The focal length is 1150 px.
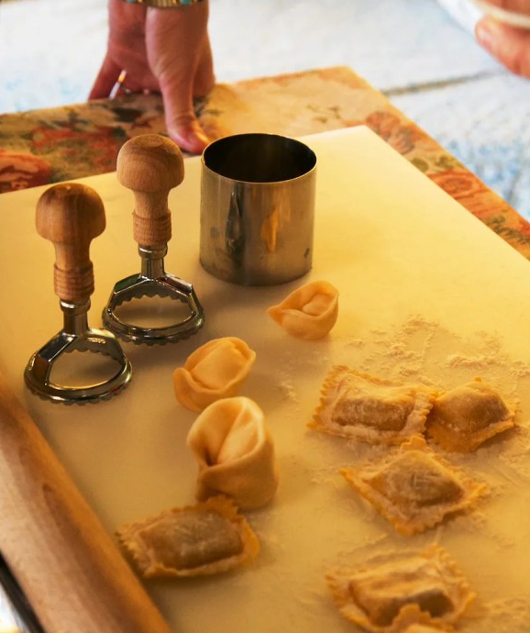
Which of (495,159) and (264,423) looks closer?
(264,423)

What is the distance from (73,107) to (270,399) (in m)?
0.60

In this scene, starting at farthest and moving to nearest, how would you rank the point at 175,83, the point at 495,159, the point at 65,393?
the point at 495,159 > the point at 175,83 > the point at 65,393

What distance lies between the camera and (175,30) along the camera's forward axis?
1226 millimetres

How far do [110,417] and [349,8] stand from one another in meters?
1.59

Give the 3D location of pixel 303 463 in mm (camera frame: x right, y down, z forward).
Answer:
(25, 94, 753)

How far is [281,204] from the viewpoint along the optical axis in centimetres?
91

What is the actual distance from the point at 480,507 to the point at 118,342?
29 cm

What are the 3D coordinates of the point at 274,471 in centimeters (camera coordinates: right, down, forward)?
(1, 9, 72)

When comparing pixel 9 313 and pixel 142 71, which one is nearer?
pixel 9 313

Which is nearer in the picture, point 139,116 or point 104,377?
point 104,377

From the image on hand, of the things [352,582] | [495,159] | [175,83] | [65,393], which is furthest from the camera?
[495,159]

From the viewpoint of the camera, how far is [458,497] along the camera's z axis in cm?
72

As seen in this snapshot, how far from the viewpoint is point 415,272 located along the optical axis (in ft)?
3.13

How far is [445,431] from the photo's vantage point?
769 millimetres

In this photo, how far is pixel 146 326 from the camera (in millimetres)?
889

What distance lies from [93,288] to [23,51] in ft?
4.49

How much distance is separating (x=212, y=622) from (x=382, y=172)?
566mm

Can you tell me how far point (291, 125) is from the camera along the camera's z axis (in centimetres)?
126

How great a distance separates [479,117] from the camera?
1.86 metres

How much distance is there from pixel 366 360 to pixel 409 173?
0.31m

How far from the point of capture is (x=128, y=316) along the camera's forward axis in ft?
2.96

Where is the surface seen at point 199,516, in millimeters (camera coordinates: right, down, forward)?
(-38, 116, 687)
